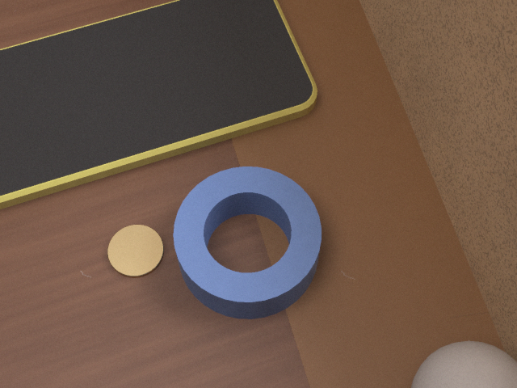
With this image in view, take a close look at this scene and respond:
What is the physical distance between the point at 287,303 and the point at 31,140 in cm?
12.2

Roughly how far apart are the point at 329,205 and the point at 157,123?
0.251 feet

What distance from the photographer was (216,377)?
0.962 feet

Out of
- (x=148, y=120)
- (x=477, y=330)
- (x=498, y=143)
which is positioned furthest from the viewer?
(x=148, y=120)

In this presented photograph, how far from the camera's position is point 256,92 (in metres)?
0.337

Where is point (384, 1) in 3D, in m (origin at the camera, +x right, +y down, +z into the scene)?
(0.052, -0.079, 0.334)

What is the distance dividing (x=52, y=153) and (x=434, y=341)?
0.537 feet

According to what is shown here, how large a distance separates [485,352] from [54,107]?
0.192 meters

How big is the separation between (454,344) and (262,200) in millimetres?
88

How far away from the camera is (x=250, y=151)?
33.4 centimetres

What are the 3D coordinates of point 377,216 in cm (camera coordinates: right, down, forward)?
(4.7, 0.9, 32.1)

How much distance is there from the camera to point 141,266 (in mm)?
310

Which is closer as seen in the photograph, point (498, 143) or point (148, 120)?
point (498, 143)

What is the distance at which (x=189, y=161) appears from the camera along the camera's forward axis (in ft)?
1.092

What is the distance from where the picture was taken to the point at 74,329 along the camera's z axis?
302 mm

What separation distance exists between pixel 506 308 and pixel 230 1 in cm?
17.5

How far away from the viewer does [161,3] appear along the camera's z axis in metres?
0.369

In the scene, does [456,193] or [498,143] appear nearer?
[498,143]

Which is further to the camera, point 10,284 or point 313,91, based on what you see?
point 313,91

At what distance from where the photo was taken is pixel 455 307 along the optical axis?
0.304 metres

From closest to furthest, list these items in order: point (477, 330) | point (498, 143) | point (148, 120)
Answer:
1. point (498, 143)
2. point (477, 330)
3. point (148, 120)

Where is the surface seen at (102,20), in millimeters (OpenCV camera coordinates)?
(-68, -75, 356)

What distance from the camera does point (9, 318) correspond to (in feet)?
0.996
